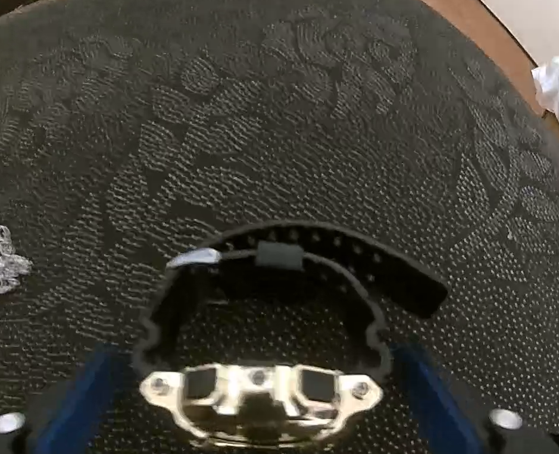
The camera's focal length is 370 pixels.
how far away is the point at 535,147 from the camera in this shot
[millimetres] about 161 millimetres
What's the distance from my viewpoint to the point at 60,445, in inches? about 2.4 inches
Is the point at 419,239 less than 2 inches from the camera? nope
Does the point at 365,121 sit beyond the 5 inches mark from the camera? yep
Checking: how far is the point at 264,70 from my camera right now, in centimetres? about 16.9 centimetres
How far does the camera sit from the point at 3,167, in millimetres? about 139 millimetres
